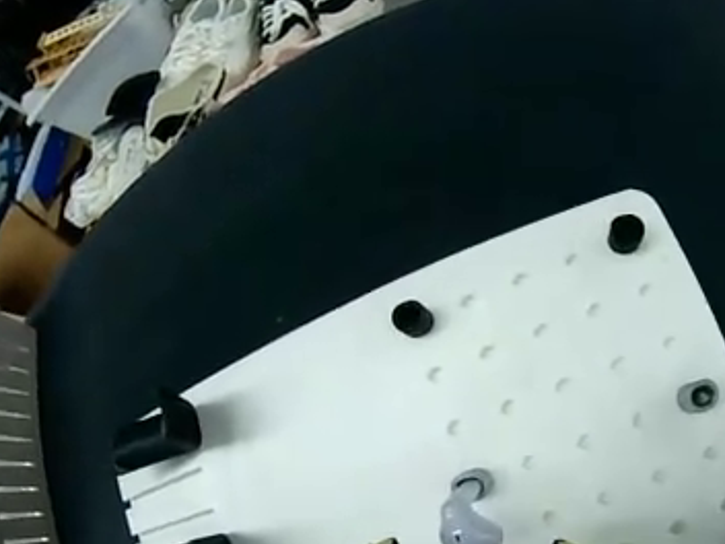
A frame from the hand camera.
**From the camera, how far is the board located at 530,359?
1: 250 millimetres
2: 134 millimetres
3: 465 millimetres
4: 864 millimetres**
2

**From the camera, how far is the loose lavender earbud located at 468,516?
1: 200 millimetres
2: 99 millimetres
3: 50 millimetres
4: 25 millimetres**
2

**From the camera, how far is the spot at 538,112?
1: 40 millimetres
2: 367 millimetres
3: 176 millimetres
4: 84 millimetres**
3

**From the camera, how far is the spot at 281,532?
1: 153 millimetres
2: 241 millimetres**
1

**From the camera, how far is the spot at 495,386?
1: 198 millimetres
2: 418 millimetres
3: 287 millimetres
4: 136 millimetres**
4

